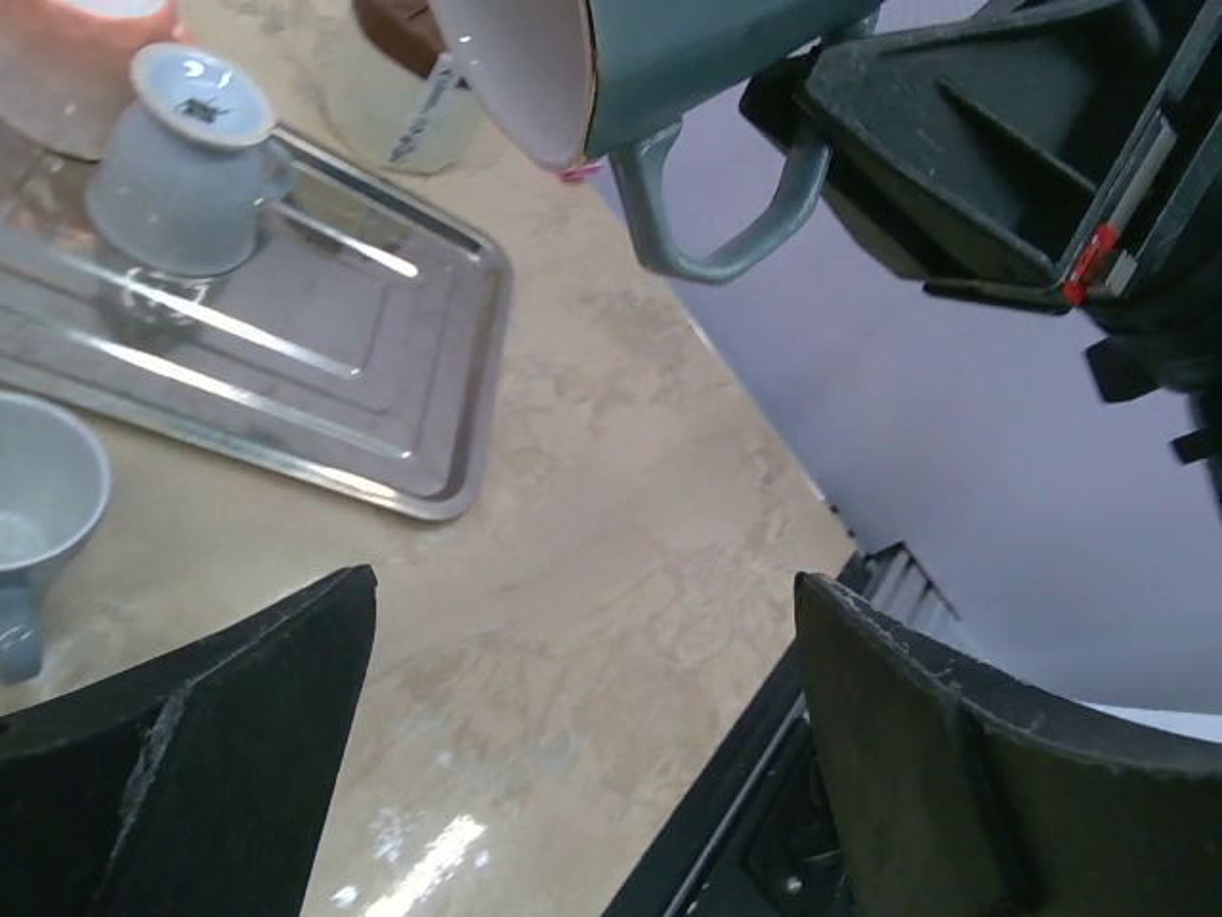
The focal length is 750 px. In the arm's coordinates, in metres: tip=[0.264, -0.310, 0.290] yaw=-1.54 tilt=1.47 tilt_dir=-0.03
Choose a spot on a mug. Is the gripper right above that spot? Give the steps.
Mug: pixel (52, 459)
Going straight down, the gripper lands at: (261, 809)
Offset right in the picture ≈ -0.121 m
Offset up in the picture ≈ 0.104 m
Picture right, in the arm's axes = (cos(yaw), sin(yaw)) = (cos(-1.54), sin(-1.54)) = (0.031, -1.000)
Picture up, in the arm's axes = (-sin(yaw), cos(yaw)) = (1.000, 0.031)
Move = offset right × picture right + offset up × picture up = -0.121 × (0.031, -1.000) + 0.104 × (1.000, 0.031) = (0.100, 0.124) m
New position = tip + move = (0.264, -0.310) + (0.100, 0.124) = (0.364, -0.186) m
Distance to move = √(0.100² + 0.124²) = 0.159 m
Lined up (within 0.02 m)? 0.159 ≥ 0.02, so no
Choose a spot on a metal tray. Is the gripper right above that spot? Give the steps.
Metal tray: pixel (337, 363)
Going straight down, the gripper lands at: (261, 809)
Offset right in the picture ≈ -0.023 m (measured in the arm's xy plane; from this camera angle, the point appears right of the landing spot)
Offset up in the picture ≈ 0.253 m
Picture right, in the arm's axes = (cos(yaw), sin(yaw)) = (cos(-1.54), sin(-1.54)) = (0.031, -1.000)
Picture up, in the arm's axes = (-sin(yaw), cos(yaw)) = (1.000, 0.031)
Move = offset right × picture right + offset up × picture up = -0.023 × (0.031, -1.000) + 0.253 × (1.000, 0.031) = (0.252, 0.031) m
New position = tip + move = (0.264, -0.310) + (0.252, 0.031) = (0.516, -0.279) m
Distance to move = √(0.252² + 0.031²) = 0.254 m
Lined up (within 0.02 m)? 0.254 ≥ 0.02, so no
